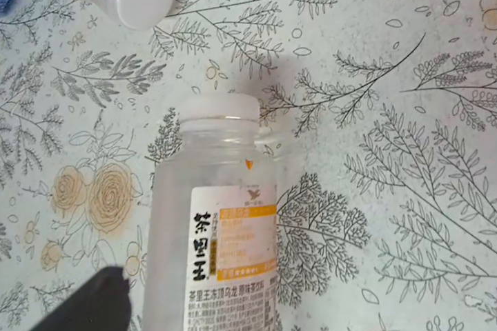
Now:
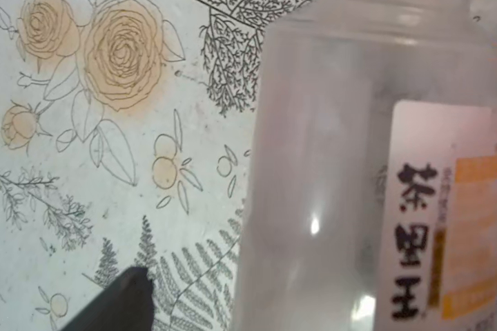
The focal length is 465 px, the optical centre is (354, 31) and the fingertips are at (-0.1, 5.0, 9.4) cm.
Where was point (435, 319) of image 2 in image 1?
[213, 280]
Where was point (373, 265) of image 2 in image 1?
[185, 258]
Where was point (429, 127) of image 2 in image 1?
[206, 196]
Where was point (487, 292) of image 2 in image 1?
[247, 272]
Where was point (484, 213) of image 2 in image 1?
[240, 233]
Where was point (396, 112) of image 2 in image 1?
[193, 192]
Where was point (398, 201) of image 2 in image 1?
[194, 229]
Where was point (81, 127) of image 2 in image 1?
[87, 247]
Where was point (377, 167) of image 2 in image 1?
[187, 217]
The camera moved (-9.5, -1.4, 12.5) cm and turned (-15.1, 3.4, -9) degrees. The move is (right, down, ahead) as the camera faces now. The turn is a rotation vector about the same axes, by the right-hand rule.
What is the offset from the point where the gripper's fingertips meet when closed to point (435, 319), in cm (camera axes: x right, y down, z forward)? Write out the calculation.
In image 1: (213, 280)
Lens distortion: small
With the camera's turn undone = (213, 280) rotated by (15.1, -3.4, 9) degrees = (171, 118)
Disparity in x = 171 − 435 = -264 px
Pixels from centre = 171 − 354 = -183 px
Depth = (focal length × move right − pixels from centre × move ahead) / disparity = (465 × (-9.5) − (-183) × 12.5) / (-264) = (-4417.5 − (-2287.5)) / (-264) = -2130 / (-264) = 8.1 cm
Right of the camera ≈ 1.4 cm
Down from the camera ≈ 4.7 cm
Offset = (right, down, depth) − fingertips = (1.4, 4.7, 8.1) − (-0.1, 5.0, 9.4) = (1.5, -0.3, -1.3) cm
Between the fingers? yes
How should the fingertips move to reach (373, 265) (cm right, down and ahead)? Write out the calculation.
In image 1: (185, 258)
Lens distortion: small
With the camera's turn undone = (185, 258) rotated by (15.1, -3.4, 9) degrees = (145, 96)
Disparity in x = 145 − 373 = -228 px
Pixels from centre = 145 − 354 = -209 px
Depth = (focal length × move right − pixels from centre × move ahead) / disparity = (465 × (-9.5) − (-209) × 12.5) / (-228) = (-4417.5 − (-2612.5)) / (-228) = -1805 / (-228) = 7.9 cm
Right of the camera ≈ 0.3 cm
Down from the camera ≈ 3.8 cm
Offset = (right, down, depth) − fingertips = (0.3, 3.8, 7.9) − (-0.1, 5.0, 9.4) = (0.4, -1.2, -1.5) cm
Between the fingers? no
